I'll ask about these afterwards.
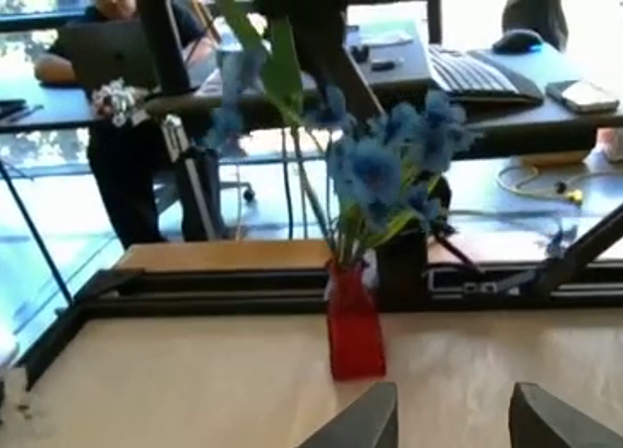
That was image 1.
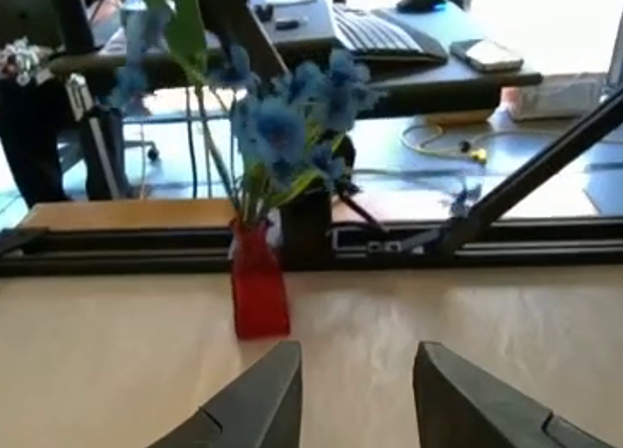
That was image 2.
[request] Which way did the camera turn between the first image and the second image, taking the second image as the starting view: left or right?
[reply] left
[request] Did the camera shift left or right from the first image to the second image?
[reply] right
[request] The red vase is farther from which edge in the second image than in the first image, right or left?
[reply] right
